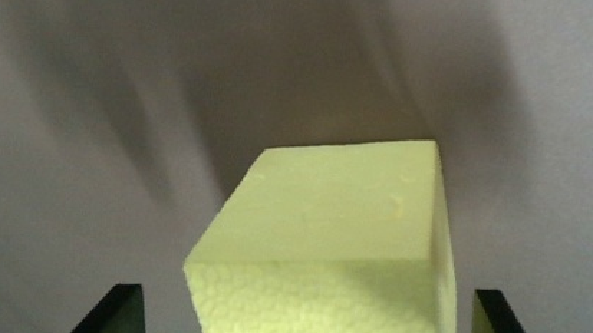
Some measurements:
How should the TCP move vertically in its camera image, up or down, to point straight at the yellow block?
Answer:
Up.
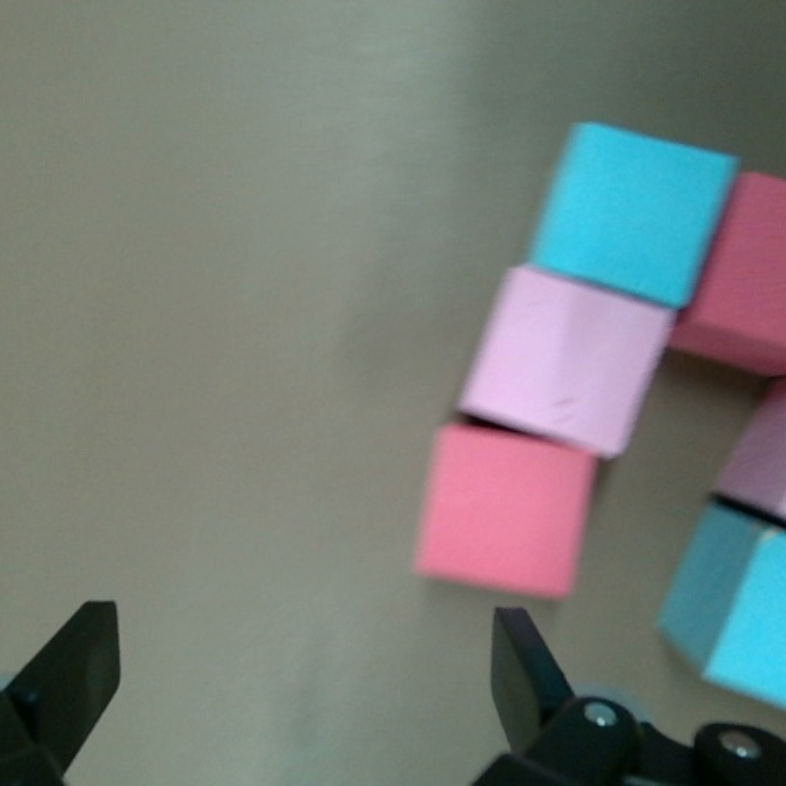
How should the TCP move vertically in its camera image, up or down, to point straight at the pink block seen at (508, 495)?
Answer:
Up.
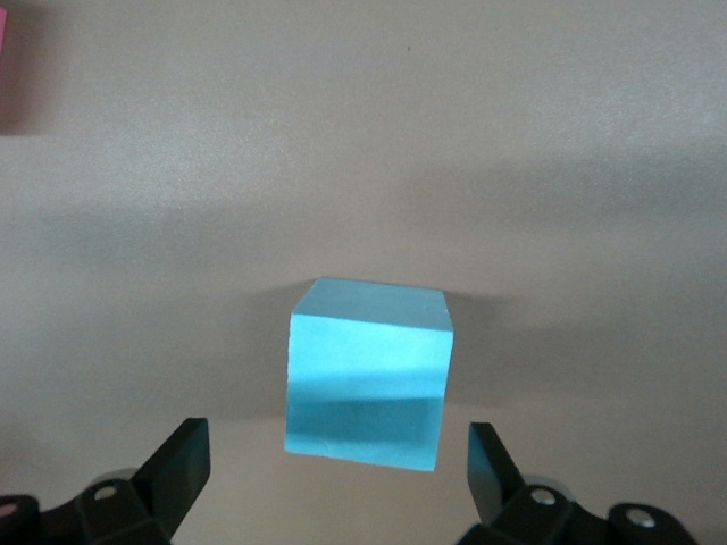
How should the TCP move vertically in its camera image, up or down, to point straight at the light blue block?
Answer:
Up.
